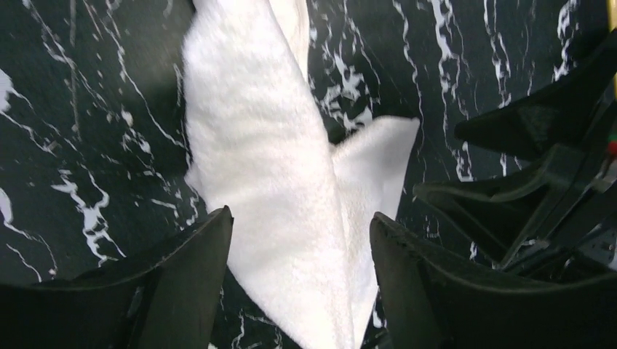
The camera is separated from the surface at (142, 213) by 23.1cm.
The camera is separated from the cream-white towel at (255, 145) by 19.8cm.
The camera is separated from the surface at (610, 171) by 13.2cm.
The camera is separated from the surface at (300, 150) by 21.1cm.
